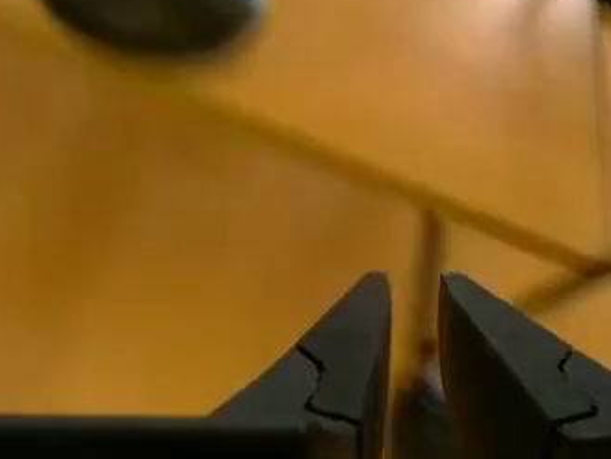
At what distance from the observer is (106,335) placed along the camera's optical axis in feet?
0.924

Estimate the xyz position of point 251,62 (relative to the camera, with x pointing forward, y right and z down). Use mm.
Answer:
(185, -16, -52)

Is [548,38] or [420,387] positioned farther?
[420,387]

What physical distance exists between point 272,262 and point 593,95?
0.585 feet

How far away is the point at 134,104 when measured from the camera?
0.336m

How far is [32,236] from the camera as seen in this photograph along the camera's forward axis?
28.8 cm

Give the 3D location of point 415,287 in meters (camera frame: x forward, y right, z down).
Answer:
(0.351, 0.065, 0.033)

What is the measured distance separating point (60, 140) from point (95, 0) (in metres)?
0.166

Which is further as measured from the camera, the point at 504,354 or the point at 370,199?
the point at 370,199

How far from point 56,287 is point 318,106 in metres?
0.164

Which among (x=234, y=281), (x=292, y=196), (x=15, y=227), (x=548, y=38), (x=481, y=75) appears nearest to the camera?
(x=481, y=75)

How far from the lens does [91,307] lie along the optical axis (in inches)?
11.19

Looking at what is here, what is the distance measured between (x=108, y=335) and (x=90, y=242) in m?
0.046

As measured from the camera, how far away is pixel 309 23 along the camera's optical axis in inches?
7.91

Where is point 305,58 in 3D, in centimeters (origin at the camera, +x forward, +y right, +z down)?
(19.4, 0.0, -5.6)

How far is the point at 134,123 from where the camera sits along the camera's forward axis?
0.331 meters

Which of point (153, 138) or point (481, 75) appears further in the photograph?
point (153, 138)

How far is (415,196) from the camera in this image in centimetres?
19.2

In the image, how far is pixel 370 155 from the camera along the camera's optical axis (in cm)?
18.7

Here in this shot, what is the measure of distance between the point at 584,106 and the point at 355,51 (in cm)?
10.6

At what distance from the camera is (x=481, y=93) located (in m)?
0.219

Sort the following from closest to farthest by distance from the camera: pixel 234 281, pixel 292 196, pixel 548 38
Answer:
pixel 548 38 → pixel 234 281 → pixel 292 196

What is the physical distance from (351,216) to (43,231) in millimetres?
164
